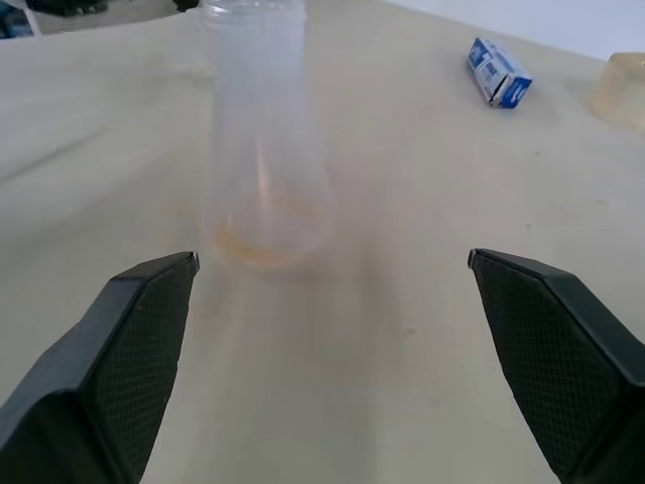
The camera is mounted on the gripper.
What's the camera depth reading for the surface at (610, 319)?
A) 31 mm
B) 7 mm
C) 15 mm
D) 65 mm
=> D
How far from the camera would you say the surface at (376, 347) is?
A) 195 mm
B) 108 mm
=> A
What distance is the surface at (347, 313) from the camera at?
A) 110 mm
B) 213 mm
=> B
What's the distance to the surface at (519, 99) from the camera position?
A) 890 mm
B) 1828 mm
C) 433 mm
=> C
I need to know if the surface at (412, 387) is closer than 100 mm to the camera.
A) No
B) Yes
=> A
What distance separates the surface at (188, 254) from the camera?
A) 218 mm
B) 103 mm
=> B
